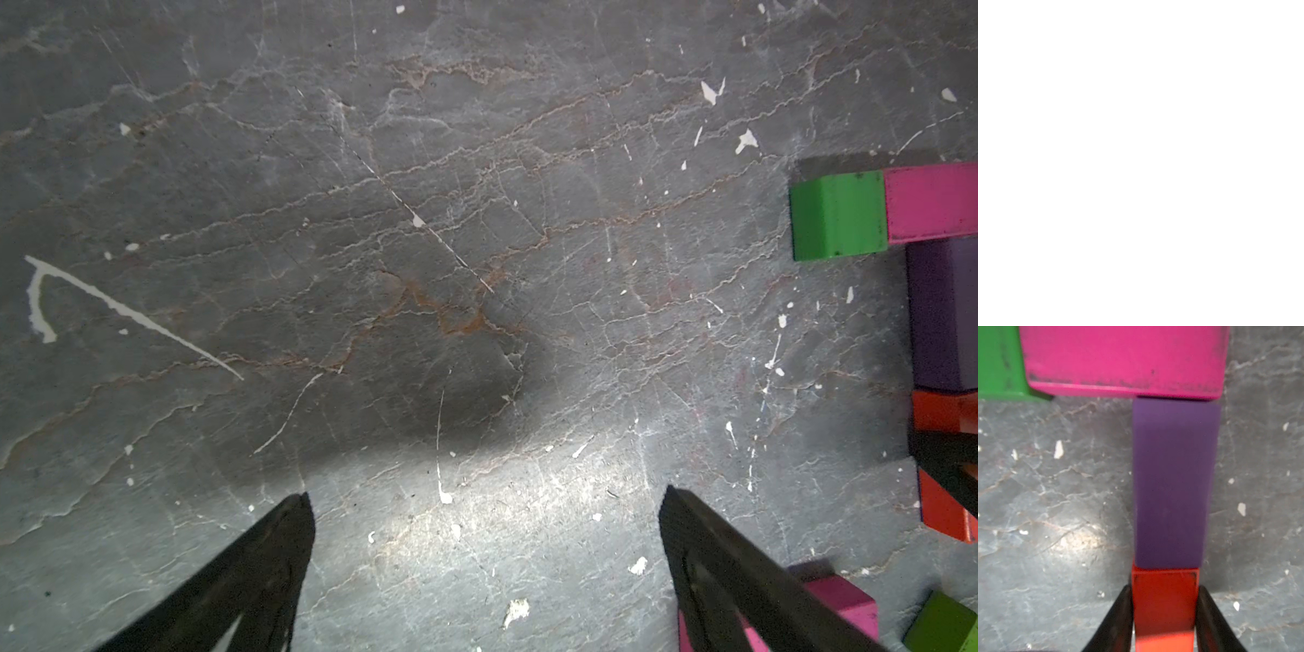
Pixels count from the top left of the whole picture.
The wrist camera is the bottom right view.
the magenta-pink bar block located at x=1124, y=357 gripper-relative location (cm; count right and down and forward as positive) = [-1.3, -9.6, 0.2]
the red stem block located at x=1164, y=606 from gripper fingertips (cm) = 1.5
